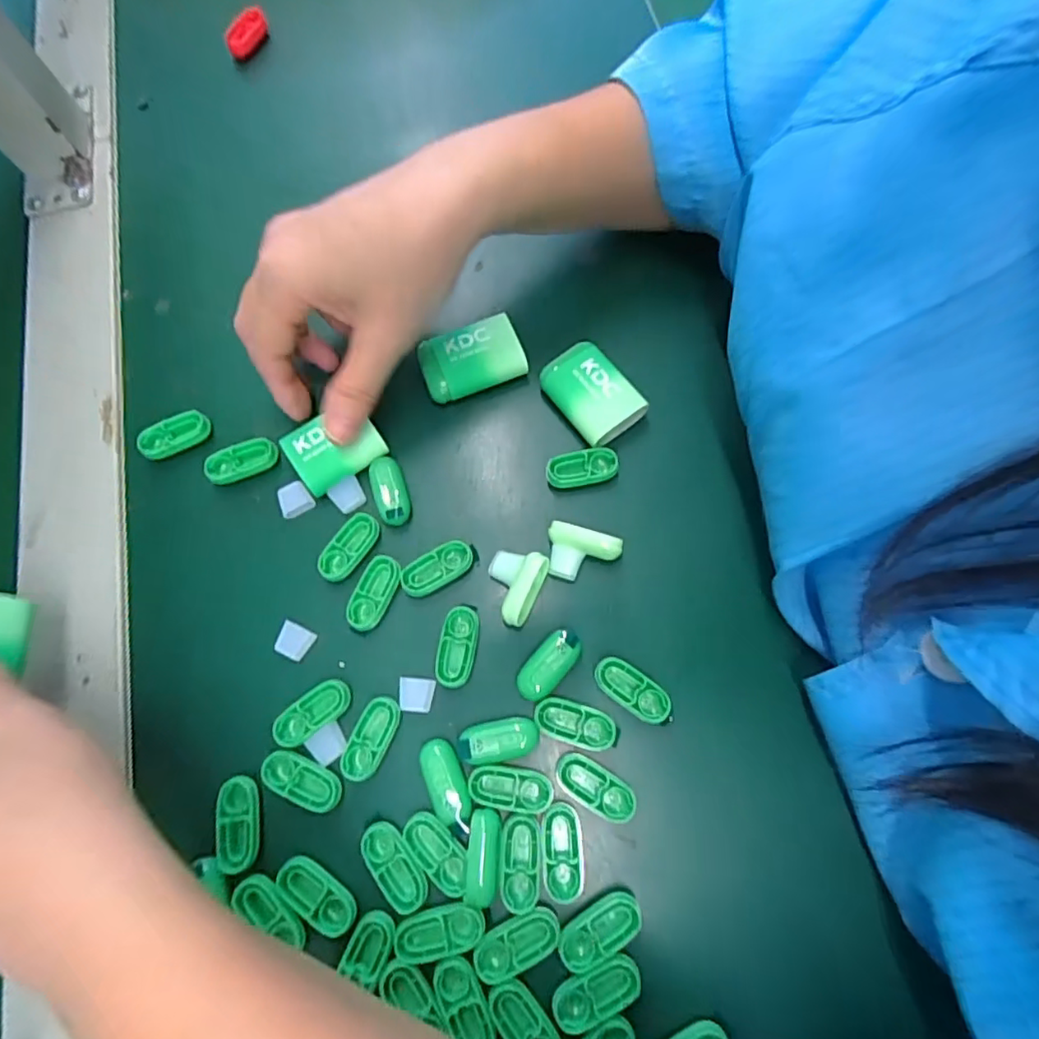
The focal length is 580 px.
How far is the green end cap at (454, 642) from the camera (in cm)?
25.5
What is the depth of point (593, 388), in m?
0.279
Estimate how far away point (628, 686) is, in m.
0.243
